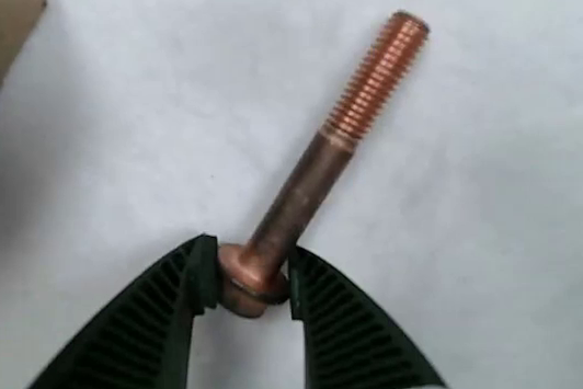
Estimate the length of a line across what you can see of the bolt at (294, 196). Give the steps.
Physical size: about 8.1 cm
Edges: (232, 310), (396, 12)
Size in the image = sqrt((396 - 232)^2 + (310 - 12)^2) = 340 px
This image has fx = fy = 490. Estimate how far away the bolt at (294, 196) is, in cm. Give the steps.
Distance from the camera = focal length * physical size / size in the image = 490 * 8.1 / 340 = 11.7 cm
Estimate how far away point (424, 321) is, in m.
0.132
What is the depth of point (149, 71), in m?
0.121
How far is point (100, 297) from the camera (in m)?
0.140
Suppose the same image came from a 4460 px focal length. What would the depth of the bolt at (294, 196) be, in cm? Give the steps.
Distance from the camera = focal length * physical size / size in the image = 4460 * 8.1 / 340 = 106.3 cm
